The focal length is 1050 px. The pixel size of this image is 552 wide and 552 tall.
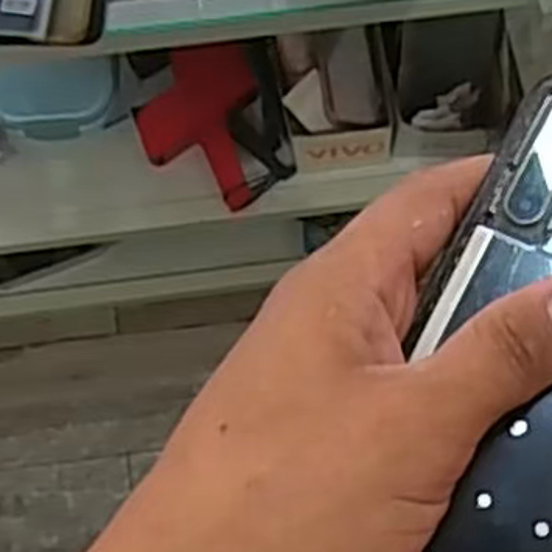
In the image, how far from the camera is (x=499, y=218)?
0.27 m

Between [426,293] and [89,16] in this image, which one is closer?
[426,293]

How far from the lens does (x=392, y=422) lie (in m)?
0.22

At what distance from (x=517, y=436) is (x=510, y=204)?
6.1cm

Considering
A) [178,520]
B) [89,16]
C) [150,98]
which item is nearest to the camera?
[178,520]

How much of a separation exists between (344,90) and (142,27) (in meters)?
0.25

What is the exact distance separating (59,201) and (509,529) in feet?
2.87

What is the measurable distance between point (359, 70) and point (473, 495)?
796mm

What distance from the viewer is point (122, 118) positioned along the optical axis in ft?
3.50

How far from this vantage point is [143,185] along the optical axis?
3.519 feet

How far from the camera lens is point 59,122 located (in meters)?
1.05

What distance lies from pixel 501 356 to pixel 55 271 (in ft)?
3.75

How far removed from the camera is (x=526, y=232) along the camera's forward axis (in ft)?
0.89

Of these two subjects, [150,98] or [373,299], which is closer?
[373,299]

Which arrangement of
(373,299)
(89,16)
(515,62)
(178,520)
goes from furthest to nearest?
(515,62) → (89,16) → (373,299) → (178,520)

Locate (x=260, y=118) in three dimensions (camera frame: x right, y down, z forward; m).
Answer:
(-0.015, -0.154, 1.042)

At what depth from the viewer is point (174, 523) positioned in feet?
0.72

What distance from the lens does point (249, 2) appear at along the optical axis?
82.5 centimetres

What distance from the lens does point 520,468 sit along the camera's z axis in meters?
0.25

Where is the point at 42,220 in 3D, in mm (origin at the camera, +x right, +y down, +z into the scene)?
(-232, -55, 1068)

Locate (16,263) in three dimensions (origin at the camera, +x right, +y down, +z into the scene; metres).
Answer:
(-0.319, -0.014, 1.313)

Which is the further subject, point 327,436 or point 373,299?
point 373,299

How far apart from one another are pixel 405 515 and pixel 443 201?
0.292ft
